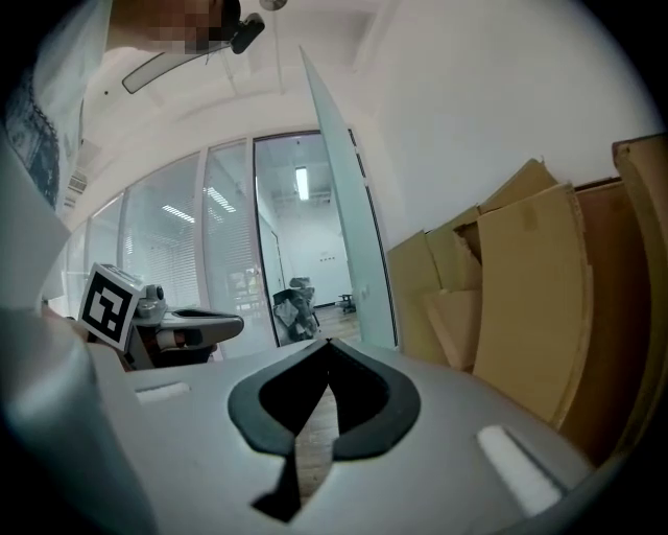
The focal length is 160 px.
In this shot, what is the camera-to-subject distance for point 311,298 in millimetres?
2252

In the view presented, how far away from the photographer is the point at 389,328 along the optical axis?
1.06m

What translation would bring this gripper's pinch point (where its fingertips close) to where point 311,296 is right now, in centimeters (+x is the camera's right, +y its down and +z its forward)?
(-30.5, 44.2, 214.1)

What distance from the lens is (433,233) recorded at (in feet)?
2.15

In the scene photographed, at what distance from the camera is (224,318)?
16.5 cm

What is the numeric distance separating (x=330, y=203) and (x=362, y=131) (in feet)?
11.32

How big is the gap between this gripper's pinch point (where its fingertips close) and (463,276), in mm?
608

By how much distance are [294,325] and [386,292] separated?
142.8 centimetres

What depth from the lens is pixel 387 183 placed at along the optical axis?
112.6 centimetres

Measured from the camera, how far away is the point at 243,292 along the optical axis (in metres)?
0.94

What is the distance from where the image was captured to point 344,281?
4.37 meters

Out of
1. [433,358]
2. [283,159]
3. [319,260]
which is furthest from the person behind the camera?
[319,260]

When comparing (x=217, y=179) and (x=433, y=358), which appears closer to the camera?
(x=433, y=358)

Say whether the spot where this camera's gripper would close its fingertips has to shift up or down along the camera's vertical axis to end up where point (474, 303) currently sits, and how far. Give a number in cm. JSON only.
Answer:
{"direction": "down", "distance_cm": 7.9}

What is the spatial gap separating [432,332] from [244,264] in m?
1.14

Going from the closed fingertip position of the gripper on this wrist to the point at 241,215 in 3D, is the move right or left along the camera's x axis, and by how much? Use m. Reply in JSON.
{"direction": "left", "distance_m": 0.620}

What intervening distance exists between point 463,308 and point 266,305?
1.02 meters

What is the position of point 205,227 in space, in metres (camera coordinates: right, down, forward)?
(-0.903, -0.247, 0.922)

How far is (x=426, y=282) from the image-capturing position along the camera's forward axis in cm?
69.8

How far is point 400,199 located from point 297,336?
2034mm

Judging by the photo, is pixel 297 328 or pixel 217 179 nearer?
pixel 217 179

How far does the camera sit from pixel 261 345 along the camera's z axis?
0.94m

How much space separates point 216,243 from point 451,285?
4.444ft

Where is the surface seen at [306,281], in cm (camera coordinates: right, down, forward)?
(-36.9, 26.8, 215.0)

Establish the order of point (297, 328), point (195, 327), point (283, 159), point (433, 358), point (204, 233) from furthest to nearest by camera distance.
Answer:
point (283, 159) → point (297, 328) → point (204, 233) → point (433, 358) → point (195, 327)

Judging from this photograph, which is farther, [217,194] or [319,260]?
[319,260]

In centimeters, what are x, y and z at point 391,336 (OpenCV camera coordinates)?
(43.3, 55.0, 105.6)
